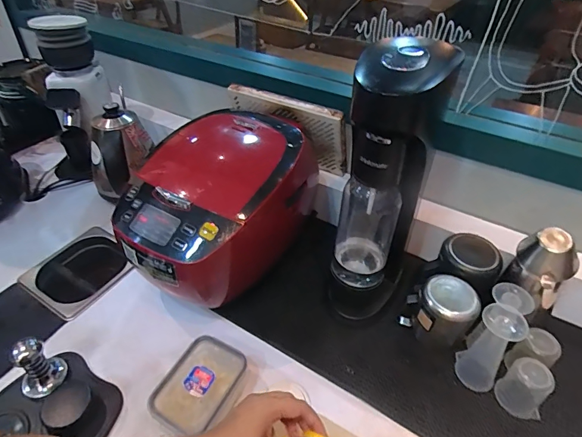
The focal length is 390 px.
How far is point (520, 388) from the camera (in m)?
0.489
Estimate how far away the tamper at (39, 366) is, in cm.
53.8
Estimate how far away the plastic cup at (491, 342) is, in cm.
52.8
